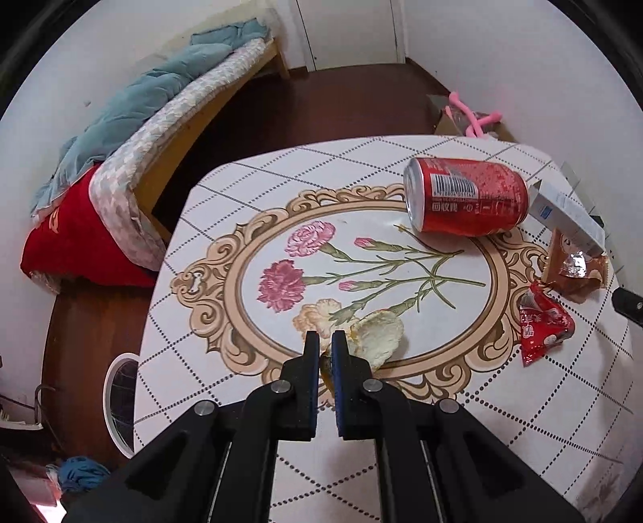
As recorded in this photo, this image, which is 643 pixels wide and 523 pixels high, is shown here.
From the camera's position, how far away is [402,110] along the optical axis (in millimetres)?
1105

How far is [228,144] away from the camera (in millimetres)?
1227

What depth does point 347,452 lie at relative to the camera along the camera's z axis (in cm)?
13.9

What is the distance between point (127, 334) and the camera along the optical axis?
0.750 meters

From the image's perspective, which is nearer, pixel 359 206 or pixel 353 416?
pixel 353 416

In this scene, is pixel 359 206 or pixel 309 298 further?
pixel 359 206

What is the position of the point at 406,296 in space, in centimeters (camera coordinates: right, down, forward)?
(6.5, 2.0, 18.7)

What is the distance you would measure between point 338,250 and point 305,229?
4.2 centimetres

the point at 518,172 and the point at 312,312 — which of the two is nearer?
the point at 312,312

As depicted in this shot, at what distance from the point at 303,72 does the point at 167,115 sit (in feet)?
6.153

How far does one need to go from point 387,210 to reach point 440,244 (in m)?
0.062

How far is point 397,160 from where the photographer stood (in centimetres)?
26.4

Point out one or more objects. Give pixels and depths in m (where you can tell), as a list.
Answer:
- bench [194, 134]: 0.715 m
- white mesh-sided bin [121, 402]
- red soda can [468, 197]: 0.157 m
- red wrapper [543, 326]

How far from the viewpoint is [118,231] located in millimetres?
470

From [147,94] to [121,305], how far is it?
87.9 centimetres

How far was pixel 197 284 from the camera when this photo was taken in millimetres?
233

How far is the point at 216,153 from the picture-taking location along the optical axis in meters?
1.203

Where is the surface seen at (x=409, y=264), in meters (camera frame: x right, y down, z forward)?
(0.073, -0.006, 0.199)
